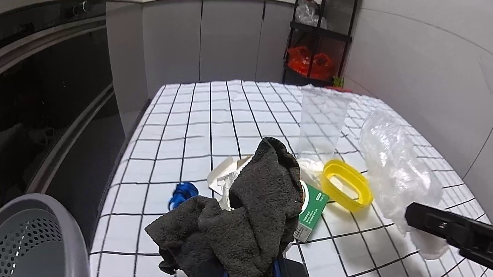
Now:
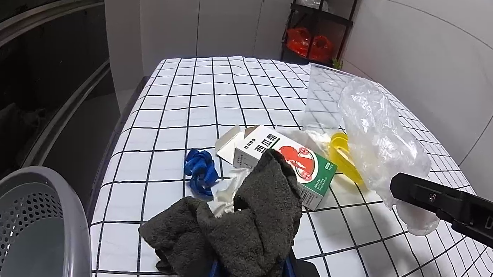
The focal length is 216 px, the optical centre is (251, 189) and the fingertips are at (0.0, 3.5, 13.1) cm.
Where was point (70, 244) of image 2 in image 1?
[70, 272]
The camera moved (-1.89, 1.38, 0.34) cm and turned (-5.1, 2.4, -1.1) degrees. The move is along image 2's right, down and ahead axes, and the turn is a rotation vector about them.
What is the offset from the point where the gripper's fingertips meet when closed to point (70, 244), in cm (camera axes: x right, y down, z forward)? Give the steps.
Same point in image 1: (70, 272)
Lens distortion: too large to triangulate
Depth ≈ 12.2 cm
Right of the camera ≈ -14.4 cm
Down from the camera ≈ 4.4 cm
Offset = (right, down, depth) − fingertips = (-14.4, 4.4, 12.2) − (0.0, 3.5, 13.1) = (-14.4, 0.9, -0.9) cm
Between the fingers? no
